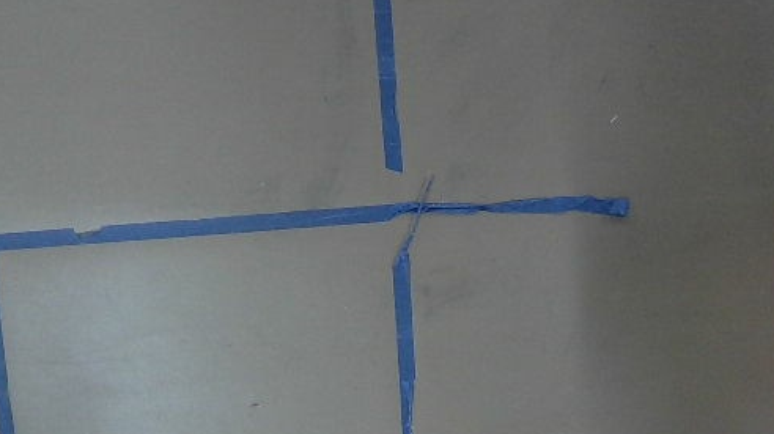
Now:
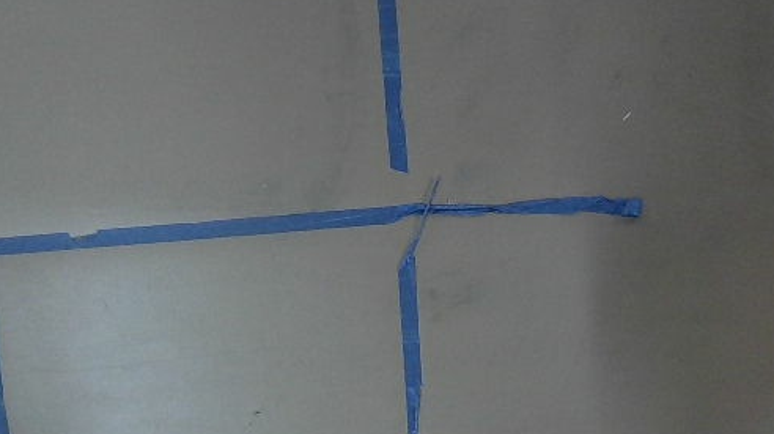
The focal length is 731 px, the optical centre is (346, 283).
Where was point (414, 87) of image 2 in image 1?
[409, 89]
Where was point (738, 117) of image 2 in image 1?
[722, 120]
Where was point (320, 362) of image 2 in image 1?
[316, 356]
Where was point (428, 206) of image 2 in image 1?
[422, 205]
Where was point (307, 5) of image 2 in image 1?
[306, 10]
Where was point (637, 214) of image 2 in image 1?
[624, 214]
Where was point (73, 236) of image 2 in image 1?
[77, 232]
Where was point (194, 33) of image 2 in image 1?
[197, 37]
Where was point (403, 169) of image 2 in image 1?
[398, 168]
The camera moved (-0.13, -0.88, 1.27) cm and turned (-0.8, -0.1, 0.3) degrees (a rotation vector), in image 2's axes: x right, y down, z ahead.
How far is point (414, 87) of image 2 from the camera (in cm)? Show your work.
Match in image 1: (409, 89)
Lens distortion: small
Corrected for the turn = (409, 89) rotated by (0.8, 0.1, -0.3) degrees = (409, 78)
Parallax in y = 78 − 87 = -9 px, too small to triangulate
Depth by eye ≈ 40.6 cm
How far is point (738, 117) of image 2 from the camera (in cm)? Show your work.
Match in image 1: (722, 120)
Lens distortion: small
Corrected for the turn = (722, 120) rotated by (0.8, 0.1, -0.3) degrees = (724, 107)
Parallax in x = 724 − 738 = -14 px
Pixels from centre = 724 − 346 = 378 px
Depth = (focal length × move right − pixels from centre × move ahead) / parallax = (731 × (-0.13) − 378 × 1.27) / (-14) = (-95.03 − 480.06) / (-14) = -575.09 / (-14) = 41.1 cm
